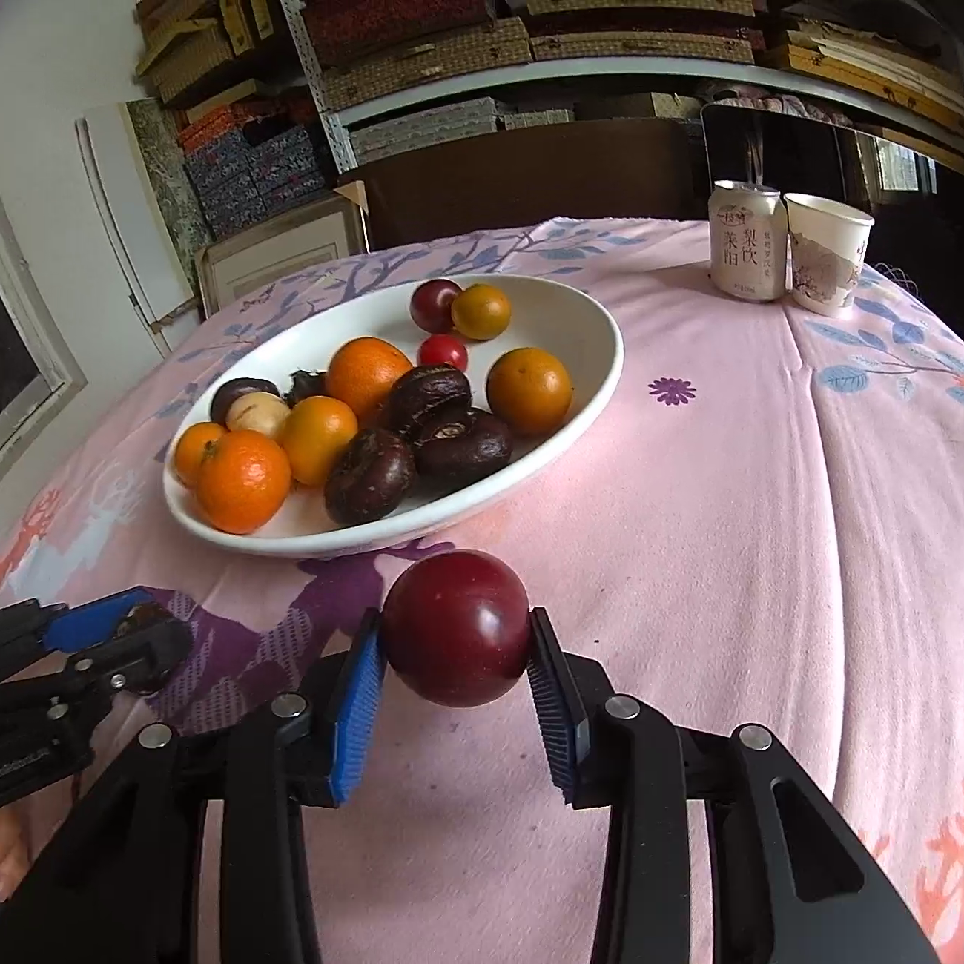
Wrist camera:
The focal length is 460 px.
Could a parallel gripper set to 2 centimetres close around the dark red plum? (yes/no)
No.
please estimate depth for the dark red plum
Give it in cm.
10.1
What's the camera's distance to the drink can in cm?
23.7
